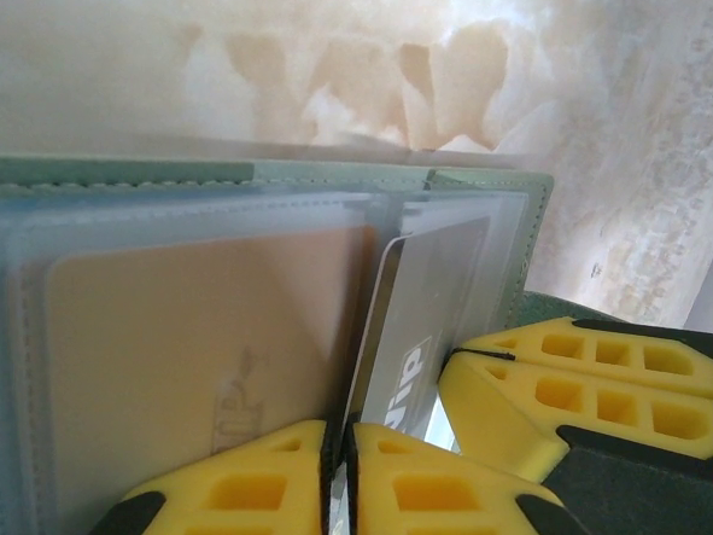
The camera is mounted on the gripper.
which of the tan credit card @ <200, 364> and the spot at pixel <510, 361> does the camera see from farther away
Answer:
Probably the spot at pixel <510, 361>.
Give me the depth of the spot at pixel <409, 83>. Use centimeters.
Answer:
9.4 centimeters or so.
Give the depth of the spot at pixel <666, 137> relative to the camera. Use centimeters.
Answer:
Estimated at 23.8 centimeters.
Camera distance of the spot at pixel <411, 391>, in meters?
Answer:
Somewhere near 0.119 meters.
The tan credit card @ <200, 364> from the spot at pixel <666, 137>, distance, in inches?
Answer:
Roughly 10.1 inches in a straight line.
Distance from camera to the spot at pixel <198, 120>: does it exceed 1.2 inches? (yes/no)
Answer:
Yes
